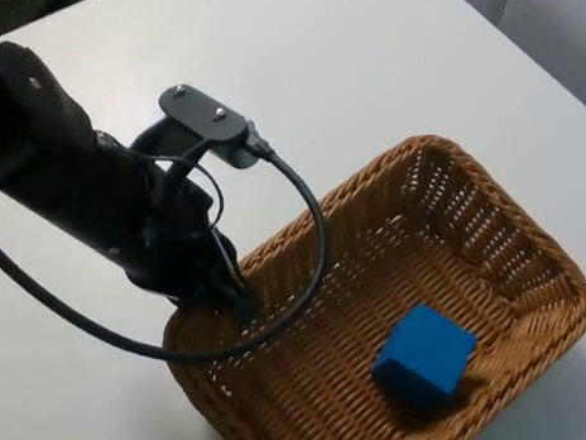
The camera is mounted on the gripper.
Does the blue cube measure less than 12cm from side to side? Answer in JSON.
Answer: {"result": true}
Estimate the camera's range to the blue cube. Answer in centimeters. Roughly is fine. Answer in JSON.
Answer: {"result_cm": 55}
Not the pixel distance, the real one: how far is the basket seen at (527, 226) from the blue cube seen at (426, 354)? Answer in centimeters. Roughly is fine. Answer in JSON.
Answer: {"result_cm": 14}
